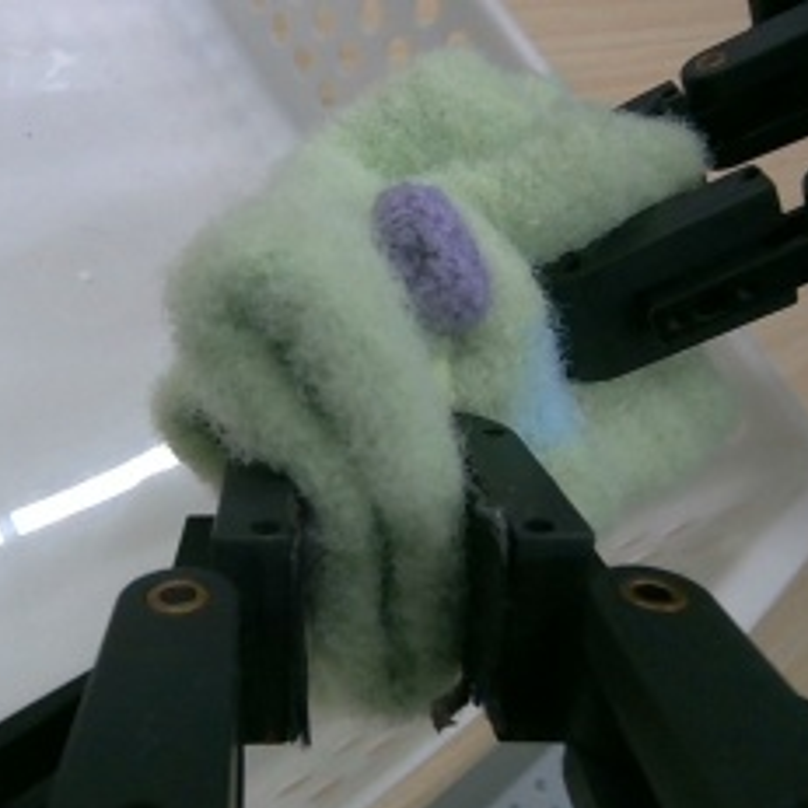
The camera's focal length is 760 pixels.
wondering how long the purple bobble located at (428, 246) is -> around 1.8 cm
